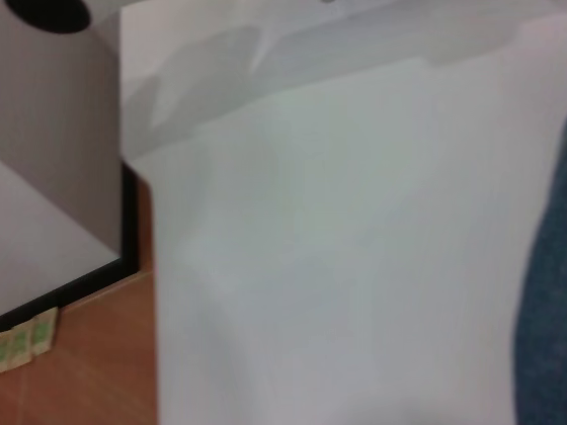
Distance of the blue denim located at (566,301) from the lens? Answer in a sentence.
The photo places the blue denim located at (566,301) at a depth of 0.244 metres.
Checking: how far is point (247,160) from the blue denim located at (566,301)? Answer in a sentence.
The segment joining point (247,160) and the blue denim located at (566,301) has a length of 0.199 metres.
Estimate how far from the lens point (296,348) is. Answer in a sentence.
The depth of point (296,348) is 0.286 metres.
Based on this photo, what's the distance between point (91,18) and point (174,388)? Answer in a sentence.
The actual distance between point (91,18) and point (174,388) is close to 0.200 metres.
Depth ordering question: point (91,18) in front of point (304,19) relative to the camera? Answer yes or no.
yes
